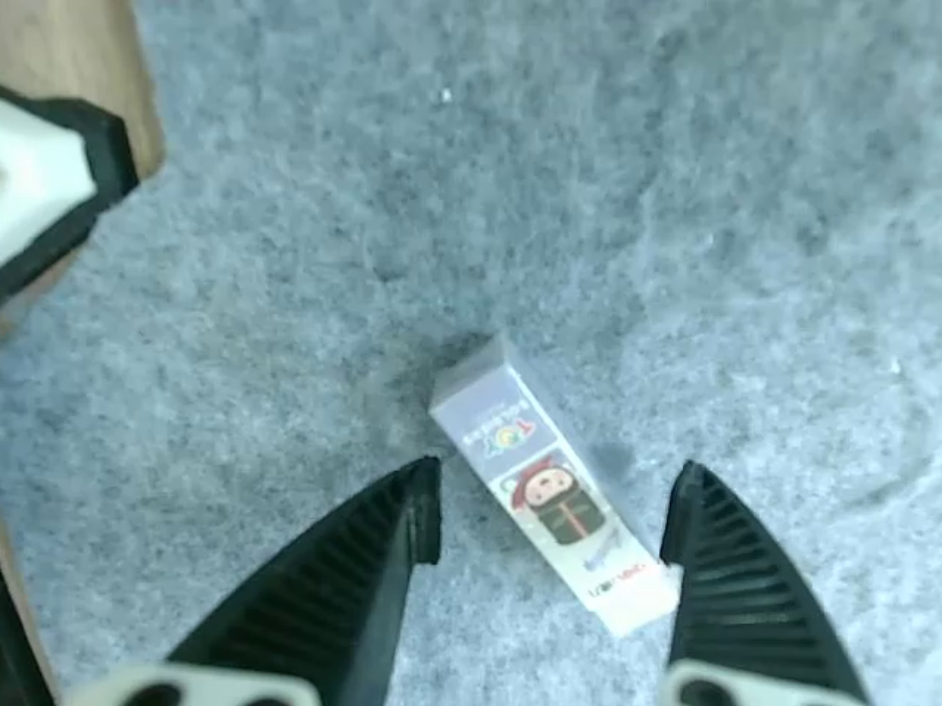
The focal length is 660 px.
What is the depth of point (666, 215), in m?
0.114
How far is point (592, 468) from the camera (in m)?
0.125
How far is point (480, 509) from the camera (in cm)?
13.6
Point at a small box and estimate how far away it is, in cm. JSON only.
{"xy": [492, 405], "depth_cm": 11.0}
